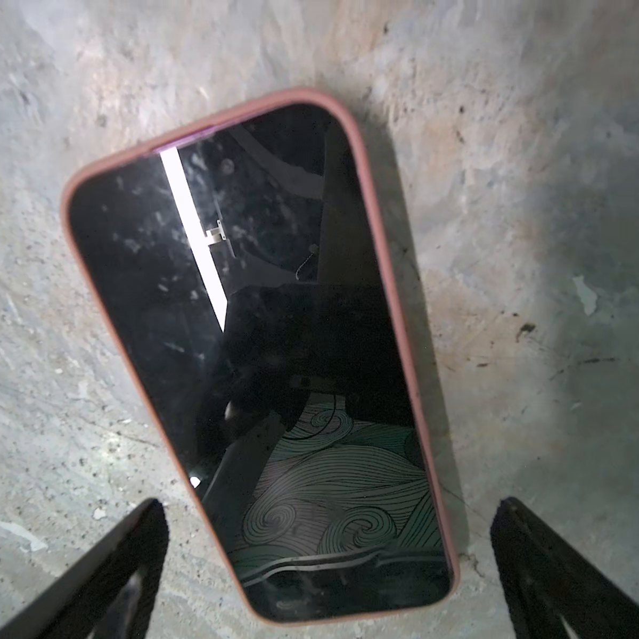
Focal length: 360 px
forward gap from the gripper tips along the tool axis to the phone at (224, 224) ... 21 millimeters
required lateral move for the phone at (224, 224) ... Left
